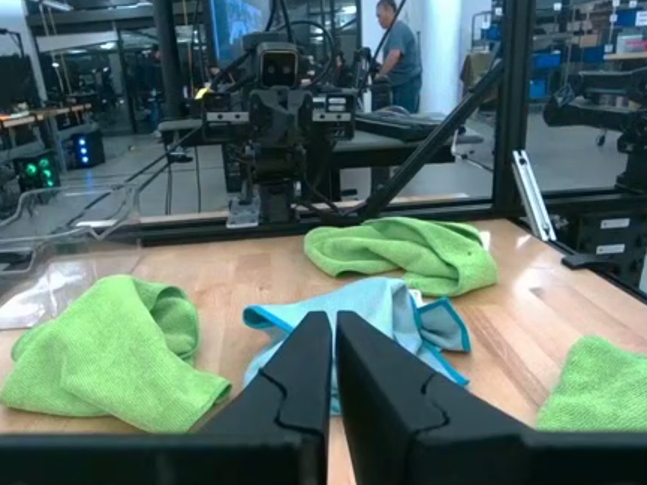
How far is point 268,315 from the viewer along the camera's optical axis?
41.2 cm

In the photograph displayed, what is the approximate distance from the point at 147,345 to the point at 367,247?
0.326 metres

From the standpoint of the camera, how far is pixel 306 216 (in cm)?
79.4

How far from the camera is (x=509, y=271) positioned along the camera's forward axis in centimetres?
59.1

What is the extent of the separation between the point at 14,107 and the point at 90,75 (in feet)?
2.726

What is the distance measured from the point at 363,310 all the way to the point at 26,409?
0.282m

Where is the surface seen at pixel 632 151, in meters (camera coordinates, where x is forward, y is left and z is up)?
(0.818, -0.498, 0.146)

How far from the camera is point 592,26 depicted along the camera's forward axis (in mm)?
4308

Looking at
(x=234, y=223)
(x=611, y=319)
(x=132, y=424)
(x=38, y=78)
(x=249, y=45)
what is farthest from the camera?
(x=38, y=78)

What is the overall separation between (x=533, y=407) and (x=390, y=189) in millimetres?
451

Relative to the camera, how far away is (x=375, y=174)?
119.7 cm

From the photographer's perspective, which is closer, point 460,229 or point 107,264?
point 107,264

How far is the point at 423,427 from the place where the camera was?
60 mm

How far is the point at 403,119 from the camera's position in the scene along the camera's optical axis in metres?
1.319

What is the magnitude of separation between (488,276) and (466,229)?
4.65 inches

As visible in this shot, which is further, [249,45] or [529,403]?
[249,45]

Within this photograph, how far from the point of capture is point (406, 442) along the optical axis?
0.061 m

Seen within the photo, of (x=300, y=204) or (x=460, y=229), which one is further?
(x=300, y=204)

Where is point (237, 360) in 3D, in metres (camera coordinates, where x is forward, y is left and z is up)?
(0.432, 0.078, -0.106)

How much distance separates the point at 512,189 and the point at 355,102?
1.047ft

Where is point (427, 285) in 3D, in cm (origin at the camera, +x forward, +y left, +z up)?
(54.8, -11.5, -4.8)

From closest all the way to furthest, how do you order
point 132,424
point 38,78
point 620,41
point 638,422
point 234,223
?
point 638,422, point 132,424, point 234,223, point 620,41, point 38,78

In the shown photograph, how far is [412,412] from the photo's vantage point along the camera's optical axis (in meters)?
0.064
